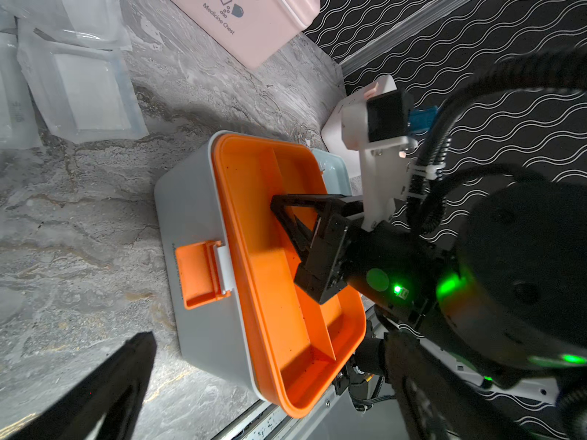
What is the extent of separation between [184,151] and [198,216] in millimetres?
144

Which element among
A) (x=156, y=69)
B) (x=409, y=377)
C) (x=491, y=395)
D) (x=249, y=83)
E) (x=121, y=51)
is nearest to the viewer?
(x=409, y=377)

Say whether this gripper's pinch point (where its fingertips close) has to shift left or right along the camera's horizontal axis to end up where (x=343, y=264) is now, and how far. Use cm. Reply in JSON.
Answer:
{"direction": "right", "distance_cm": 4.7}

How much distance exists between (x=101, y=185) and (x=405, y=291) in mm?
289

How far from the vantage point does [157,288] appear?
263 mm

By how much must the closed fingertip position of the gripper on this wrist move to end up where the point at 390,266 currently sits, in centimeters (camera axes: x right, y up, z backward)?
(7.7, 1.5, -8.7)

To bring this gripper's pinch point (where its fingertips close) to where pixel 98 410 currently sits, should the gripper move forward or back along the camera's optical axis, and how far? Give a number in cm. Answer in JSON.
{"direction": "back", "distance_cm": 3.2}

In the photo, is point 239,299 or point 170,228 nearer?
point 239,299

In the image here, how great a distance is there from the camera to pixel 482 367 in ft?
0.468

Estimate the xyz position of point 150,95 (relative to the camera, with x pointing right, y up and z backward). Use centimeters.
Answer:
(-18.1, 14.7, -29.0)

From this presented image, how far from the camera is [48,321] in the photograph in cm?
19.2

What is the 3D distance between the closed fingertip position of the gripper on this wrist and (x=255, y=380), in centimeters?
12.3

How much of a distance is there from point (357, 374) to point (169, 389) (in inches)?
15.94

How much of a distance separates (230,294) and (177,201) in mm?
107

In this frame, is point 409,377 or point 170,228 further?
point 170,228

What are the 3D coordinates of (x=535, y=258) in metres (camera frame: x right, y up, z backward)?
(0.098, -0.014, -0.110)

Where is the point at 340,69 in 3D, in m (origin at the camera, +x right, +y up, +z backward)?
(0.153, 0.476, -0.821)

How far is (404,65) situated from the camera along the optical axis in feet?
2.533

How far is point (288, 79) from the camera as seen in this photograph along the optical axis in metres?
0.552

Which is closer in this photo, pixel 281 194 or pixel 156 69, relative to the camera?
pixel 281 194

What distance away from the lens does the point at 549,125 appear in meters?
0.583

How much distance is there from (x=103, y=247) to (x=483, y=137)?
2.684 ft

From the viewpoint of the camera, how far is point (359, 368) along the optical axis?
539 millimetres

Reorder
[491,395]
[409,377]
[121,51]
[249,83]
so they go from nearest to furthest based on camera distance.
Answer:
[409,377]
[121,51]
[249,83]
[491,395]

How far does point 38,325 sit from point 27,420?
6.3 cm

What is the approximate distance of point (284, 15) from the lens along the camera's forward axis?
34.9cm

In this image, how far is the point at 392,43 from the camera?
78.6 cm
